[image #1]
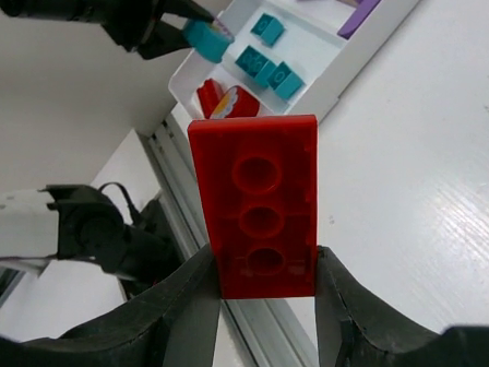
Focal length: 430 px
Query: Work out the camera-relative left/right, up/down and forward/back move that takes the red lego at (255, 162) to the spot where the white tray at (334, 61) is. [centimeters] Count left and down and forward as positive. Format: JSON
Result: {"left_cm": -5.7, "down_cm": -12.6, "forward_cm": 30.7}
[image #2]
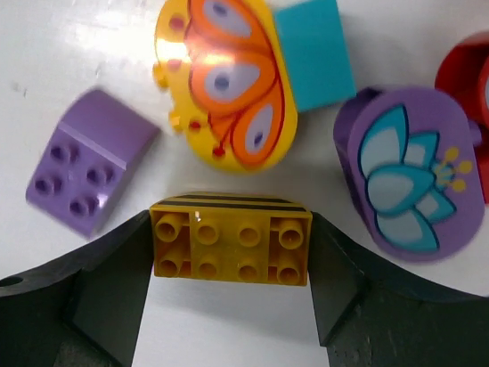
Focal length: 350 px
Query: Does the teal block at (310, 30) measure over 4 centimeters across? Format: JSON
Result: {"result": false}
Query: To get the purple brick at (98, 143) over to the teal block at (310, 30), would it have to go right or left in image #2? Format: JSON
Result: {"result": "right"}
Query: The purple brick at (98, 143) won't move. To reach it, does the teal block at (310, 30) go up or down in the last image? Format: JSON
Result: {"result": "down"}
